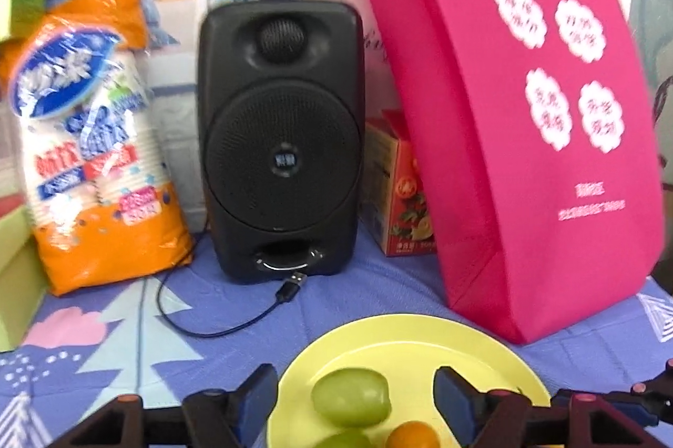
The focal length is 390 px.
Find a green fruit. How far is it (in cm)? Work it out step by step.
Pixel: (353, 397)
Edges: (311, 397), (388, 397)
Apparent size = 388 - 311 = 77 px
True size: about 4.4 cm
Distance from the camera = focal length * true size / apparent size = 390 * 4.4 / 77 = 22.3 cm
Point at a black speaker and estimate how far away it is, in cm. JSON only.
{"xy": [279, 77], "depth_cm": 24.8}
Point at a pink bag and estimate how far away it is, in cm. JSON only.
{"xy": [507, 39], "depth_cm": 26.2}
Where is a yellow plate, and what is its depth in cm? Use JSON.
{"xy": [405, 347], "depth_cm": 28.3}
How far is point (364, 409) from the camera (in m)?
0.208
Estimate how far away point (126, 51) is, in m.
0.254
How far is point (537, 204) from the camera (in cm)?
27.1
